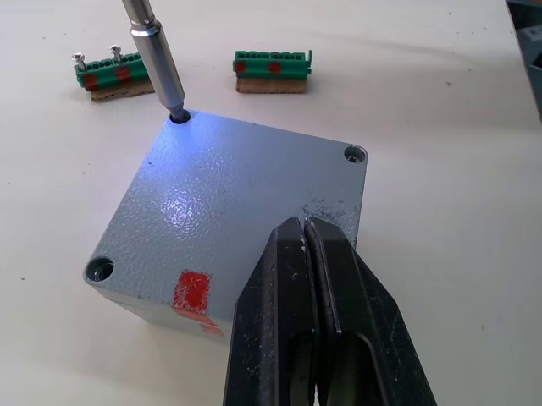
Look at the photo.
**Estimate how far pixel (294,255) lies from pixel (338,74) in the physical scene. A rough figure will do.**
7 in

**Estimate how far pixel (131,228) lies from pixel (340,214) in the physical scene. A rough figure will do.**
3 in

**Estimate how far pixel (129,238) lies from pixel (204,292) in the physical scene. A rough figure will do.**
1 in

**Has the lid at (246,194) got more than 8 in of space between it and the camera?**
no

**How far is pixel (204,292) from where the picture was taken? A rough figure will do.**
4 in

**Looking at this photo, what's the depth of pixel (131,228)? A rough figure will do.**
4 in

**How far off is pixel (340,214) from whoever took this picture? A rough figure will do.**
4 in

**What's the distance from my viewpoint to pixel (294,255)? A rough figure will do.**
3 in

